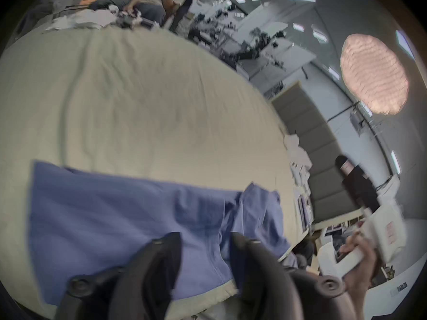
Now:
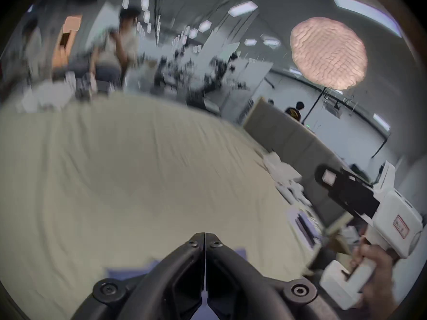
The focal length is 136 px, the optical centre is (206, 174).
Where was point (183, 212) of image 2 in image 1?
[223, 150]
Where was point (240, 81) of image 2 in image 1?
[277, 59]
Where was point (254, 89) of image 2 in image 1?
[289, 72]
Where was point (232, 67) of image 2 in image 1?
[275, 44]
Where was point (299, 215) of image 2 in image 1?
[301, 197]
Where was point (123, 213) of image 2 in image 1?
[170, 132]
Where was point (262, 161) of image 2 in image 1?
[283, 139]
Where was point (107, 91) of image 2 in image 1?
[153, 24]
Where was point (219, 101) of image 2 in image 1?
[250, 71]
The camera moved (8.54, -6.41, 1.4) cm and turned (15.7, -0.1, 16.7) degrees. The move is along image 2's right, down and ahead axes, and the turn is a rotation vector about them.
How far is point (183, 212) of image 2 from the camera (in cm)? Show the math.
In image 1: (223, 150)
Lens distortion: small
Without the rotation = (223, 150) rotated by (-15.7, 0.1, -16.7) degrees = (221, 183)
Shift in x = 221 - 183 = 38 px
Pixels from centre = 221 - 206 = 15 px
Depth = (focal length · move right - pixels from centre · move ahead) / shift = (136 · 8.54 - 15 · 1.4) / 38 = (1161.44 - 21) / 38 = 1140.44 / 38 = 30.0 cm
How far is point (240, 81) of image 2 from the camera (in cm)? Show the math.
In image 1: (277, 59)
Lens distortion: too large to triangulate
Estimated depth ≈ 284.9 cm
